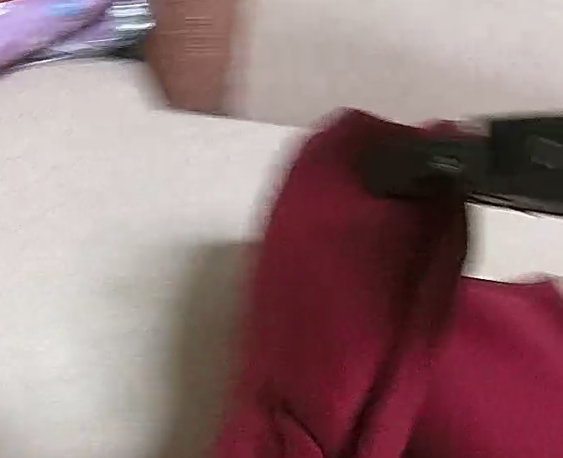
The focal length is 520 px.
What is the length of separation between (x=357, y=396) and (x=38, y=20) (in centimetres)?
46.7

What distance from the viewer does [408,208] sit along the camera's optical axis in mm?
142

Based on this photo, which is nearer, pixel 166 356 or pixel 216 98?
pixel 166 356

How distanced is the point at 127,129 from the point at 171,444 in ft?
0.95

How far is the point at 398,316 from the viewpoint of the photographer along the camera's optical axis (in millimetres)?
126

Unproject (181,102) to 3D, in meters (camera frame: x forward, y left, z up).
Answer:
(0.506, 0.100, 0.130)

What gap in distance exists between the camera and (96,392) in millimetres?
247

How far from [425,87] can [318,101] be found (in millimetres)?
111

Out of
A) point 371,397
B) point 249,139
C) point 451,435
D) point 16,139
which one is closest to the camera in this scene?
point 371,397

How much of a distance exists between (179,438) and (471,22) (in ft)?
1.56

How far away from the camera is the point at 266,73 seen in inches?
19.44

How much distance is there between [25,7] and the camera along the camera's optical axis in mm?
419

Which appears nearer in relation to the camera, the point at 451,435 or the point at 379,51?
the point at 451,435

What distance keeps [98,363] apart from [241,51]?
33.2 cm

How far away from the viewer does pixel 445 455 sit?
0.23 m

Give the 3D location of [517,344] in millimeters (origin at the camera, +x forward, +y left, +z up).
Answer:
(288, -144, -67)

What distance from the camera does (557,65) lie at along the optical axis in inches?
19.98

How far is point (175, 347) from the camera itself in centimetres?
27.9

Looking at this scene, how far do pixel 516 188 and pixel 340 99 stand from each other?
0.44 metres

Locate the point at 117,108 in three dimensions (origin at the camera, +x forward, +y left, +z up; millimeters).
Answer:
(456, 151, 116)

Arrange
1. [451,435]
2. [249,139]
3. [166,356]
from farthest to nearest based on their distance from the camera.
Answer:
1. [249,139]
2. [166,356]
3. [451,435]

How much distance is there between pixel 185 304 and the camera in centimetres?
30.3

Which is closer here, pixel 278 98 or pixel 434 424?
pixel 434 424
